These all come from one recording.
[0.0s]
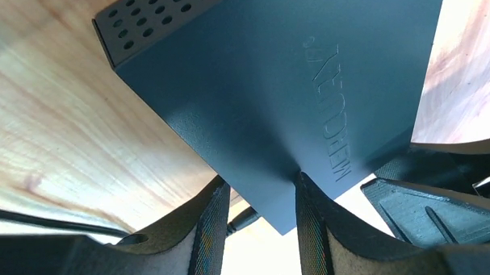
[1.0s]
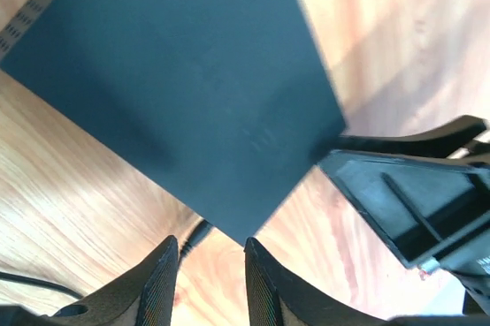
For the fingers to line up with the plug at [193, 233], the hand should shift 1.0 cm to the left.
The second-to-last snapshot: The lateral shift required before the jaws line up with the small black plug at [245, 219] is 1.0 cm to the left.
